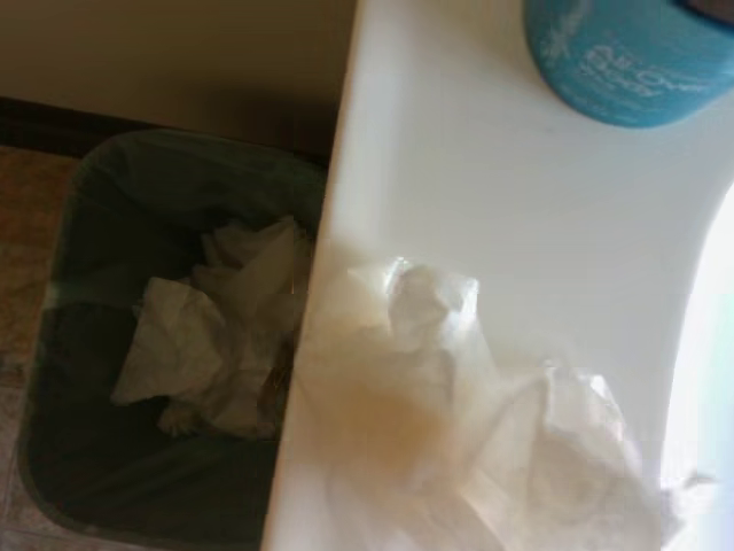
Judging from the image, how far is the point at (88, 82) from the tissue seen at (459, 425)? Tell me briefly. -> 77.9 centimetres
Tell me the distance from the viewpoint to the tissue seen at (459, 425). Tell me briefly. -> 16.0 centimetres, roughly.
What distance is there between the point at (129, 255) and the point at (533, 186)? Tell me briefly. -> roughly 62.6 centimetres
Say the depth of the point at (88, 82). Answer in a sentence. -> Its depth is about 80.3 centimetres.
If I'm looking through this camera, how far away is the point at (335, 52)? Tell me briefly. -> Estimated at 59.0 centimetres.
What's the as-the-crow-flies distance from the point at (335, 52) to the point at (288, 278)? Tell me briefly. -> About 30.6 centimetres.
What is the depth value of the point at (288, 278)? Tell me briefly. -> Approximately 81.7 centimetres.
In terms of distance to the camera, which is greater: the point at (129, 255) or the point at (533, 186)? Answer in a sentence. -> The point at (129, 255) is the farther one.
